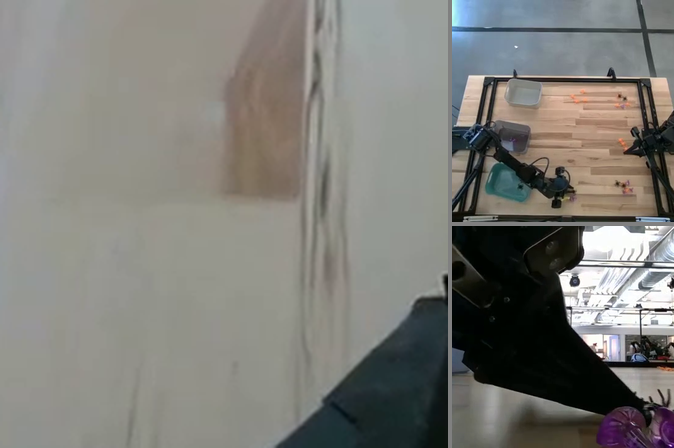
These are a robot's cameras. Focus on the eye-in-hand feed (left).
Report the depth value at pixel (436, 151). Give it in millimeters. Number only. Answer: 125
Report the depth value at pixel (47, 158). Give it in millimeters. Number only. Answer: 130
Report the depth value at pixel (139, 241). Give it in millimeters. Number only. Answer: 121
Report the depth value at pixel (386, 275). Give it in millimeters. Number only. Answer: 114
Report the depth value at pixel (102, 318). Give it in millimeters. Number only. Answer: 114
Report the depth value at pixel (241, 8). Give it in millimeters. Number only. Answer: 146
